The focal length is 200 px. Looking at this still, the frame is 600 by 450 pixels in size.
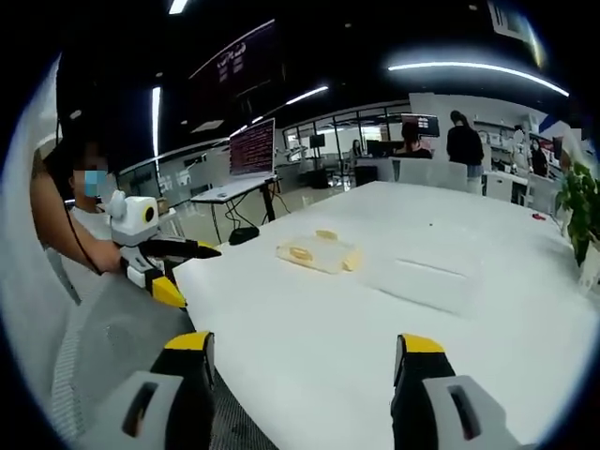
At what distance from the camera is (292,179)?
15.886 ft

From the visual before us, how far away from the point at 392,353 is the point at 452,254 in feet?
0.926

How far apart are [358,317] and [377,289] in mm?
69

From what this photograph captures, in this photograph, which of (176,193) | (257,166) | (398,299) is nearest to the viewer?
(398,299)

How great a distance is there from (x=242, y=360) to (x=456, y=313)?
30.4 centimetres

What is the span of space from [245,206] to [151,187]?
296.8 cm

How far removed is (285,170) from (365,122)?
8.687 ft

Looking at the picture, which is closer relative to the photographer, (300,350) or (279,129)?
(300,350)

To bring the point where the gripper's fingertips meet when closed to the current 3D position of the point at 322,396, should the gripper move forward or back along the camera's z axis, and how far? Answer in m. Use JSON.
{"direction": "forward", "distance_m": 0.031}

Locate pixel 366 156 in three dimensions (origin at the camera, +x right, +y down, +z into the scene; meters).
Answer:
(1.518, -1.970, 4.165)

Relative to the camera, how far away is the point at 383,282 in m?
0.312

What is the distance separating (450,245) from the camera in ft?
1.205

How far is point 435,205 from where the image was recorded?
0.622m

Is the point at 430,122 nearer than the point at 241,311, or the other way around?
the point at 241,311

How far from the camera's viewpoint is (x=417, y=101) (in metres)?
3.403

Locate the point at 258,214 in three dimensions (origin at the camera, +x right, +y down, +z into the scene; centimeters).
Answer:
(-76.6, -46.3, 346.0)

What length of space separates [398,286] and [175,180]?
576.6 cm

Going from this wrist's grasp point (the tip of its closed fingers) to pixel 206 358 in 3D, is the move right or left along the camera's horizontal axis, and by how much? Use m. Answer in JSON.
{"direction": "left", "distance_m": 0.057}

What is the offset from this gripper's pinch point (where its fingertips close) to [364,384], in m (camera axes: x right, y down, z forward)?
(0.055, 0.098, 0.033)

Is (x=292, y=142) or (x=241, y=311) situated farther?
(x=292, y=142)

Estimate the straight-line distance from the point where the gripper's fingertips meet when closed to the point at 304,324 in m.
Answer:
0.147

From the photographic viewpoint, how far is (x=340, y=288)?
320 mm

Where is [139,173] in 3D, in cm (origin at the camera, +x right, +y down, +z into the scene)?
(-441.4, -180.9, 382.1)

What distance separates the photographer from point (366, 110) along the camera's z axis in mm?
4395

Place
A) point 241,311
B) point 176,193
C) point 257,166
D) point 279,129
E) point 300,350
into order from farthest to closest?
point 279,129
point 176,193
point 257,166
point 241,311
point 300,350

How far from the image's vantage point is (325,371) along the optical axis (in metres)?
0.187

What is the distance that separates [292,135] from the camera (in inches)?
208.90
